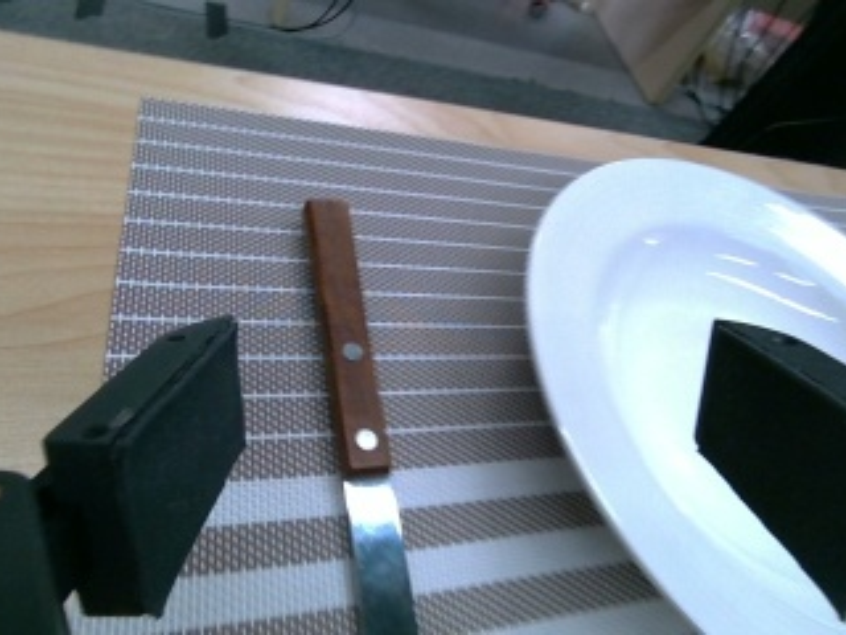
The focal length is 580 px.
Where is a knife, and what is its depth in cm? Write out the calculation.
Location: (352, 350)
Edge pixels: (335, 420), (382, 414)
Size in pixels = sqrt((382 - 335)**2 + (420 - 414)**2) = 47 px
True size ~ 1.3 cm
Distance from the camera = focal length * true size / size in pixels = 580 * 1.3 / 47 = 16.0 cm
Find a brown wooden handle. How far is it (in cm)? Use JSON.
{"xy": [355, 400], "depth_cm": 16.5}
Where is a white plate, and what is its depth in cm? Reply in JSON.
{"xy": [675, 247], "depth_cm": 23.5}
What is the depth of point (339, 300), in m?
0.18
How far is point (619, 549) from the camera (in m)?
0.18
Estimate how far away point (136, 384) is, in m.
0.07
